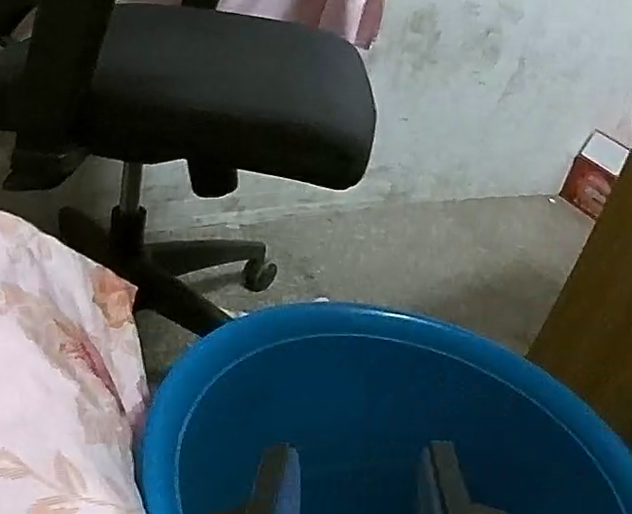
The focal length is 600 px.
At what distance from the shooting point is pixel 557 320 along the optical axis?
770 millimetres

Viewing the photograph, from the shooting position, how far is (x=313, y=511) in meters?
0.424

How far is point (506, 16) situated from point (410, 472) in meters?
1.402

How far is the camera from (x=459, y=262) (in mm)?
1476

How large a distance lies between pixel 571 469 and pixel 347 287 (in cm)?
93.8

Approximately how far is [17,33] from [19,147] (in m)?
0.390

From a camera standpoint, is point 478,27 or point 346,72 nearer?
point 346,72

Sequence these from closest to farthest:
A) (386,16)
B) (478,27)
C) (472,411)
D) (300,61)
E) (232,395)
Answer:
(232,395) → (472,411) → (300,61) → (386,16) → (478,27)

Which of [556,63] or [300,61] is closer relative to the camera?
[300,61]

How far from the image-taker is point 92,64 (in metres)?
0.423

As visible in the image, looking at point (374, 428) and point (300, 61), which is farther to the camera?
point (300, 61)

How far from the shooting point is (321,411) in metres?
0.374

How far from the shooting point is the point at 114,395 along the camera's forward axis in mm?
247

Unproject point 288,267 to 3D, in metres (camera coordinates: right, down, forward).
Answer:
(-0.058, 0.021, 1.251)

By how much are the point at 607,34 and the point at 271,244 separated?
53.97 inches

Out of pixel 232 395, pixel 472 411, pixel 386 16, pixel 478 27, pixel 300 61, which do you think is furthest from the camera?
pixel 478 27

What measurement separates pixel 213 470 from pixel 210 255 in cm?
74.5

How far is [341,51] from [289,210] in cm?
68.1

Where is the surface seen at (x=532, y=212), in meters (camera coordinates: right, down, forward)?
(0.718, -0.156, 1.902)

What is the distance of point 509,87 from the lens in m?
1.632

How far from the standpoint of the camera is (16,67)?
482 millimetres

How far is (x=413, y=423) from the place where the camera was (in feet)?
1.258

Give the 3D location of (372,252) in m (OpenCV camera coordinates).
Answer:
(0.133, -0.011, 1.400)
